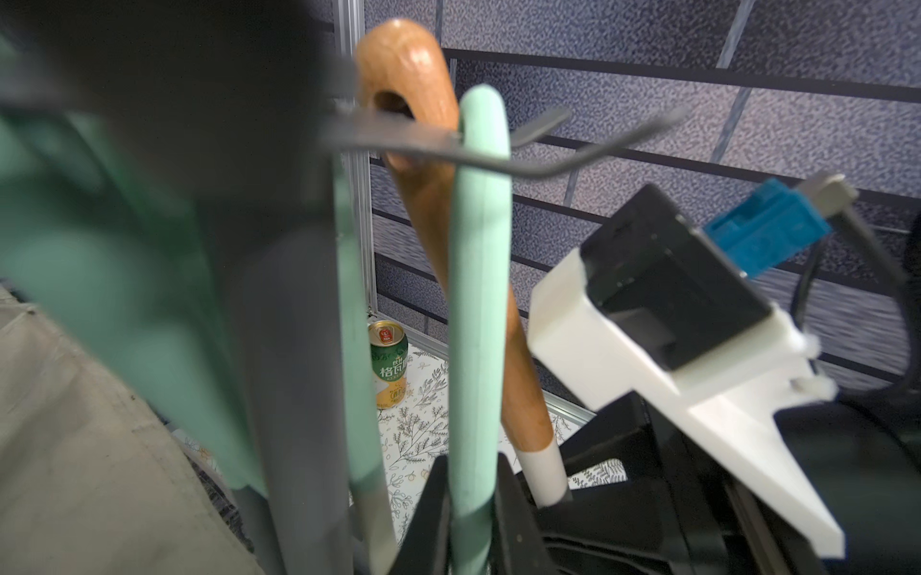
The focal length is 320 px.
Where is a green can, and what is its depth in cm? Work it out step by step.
Location: (388, 336)
Edges: (387, 320), (394, 405)
Apparent size = sqrt((394 - 387)^2 + (405 - 320)^2) = 85 px
Real size ≈ 11.8 cm
Distance = focal length * real size / apparent size = 320 * 11.8 / 85 = 44.4 cm
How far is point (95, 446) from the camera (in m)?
0.168
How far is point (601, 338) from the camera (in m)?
0.078
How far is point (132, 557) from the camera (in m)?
0.190
